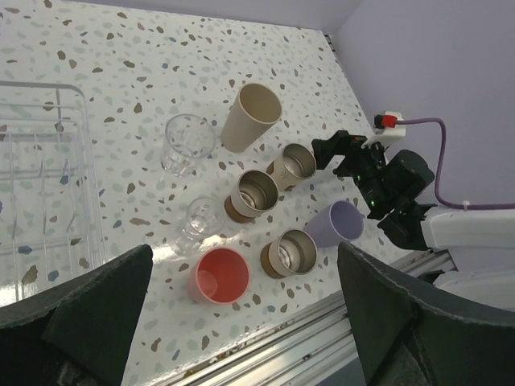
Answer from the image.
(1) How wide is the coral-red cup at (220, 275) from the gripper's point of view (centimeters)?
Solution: roughly 8.3 centimeters
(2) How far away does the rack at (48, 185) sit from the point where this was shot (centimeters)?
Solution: I'd estimate 46.5 centimeters.
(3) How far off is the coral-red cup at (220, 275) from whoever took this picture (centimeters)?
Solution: That's 50.6 centimeters.
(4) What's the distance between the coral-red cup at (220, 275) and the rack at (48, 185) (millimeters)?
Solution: That's roughly 293 millimeters.
